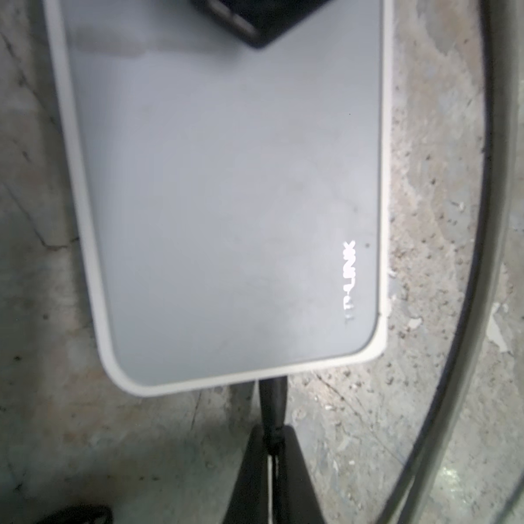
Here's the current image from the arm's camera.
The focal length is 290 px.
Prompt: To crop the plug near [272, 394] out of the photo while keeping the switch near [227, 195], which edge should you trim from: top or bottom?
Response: Bottom.

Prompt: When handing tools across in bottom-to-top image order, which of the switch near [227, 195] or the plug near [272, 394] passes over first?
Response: The plug.

